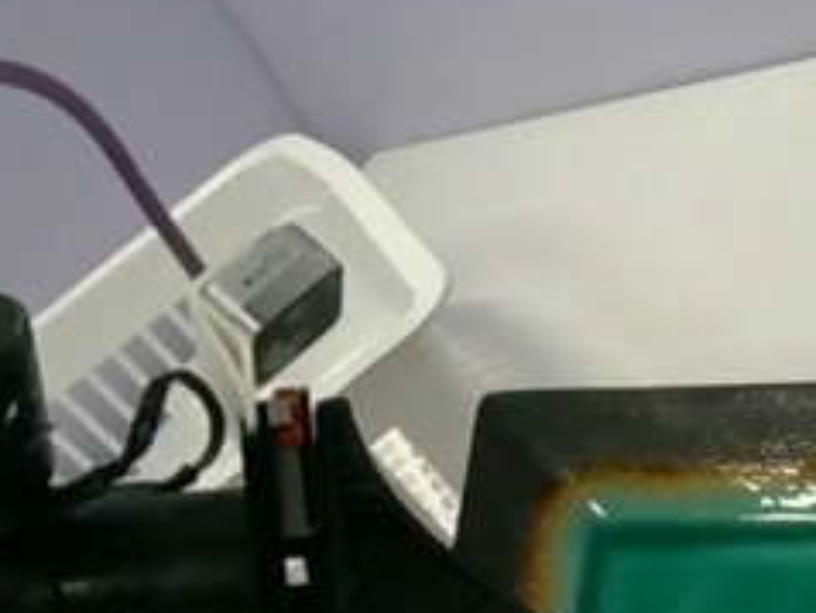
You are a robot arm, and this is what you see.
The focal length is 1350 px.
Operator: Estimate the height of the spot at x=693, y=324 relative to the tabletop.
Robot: 0.000 m
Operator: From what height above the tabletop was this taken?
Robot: 0.374 m
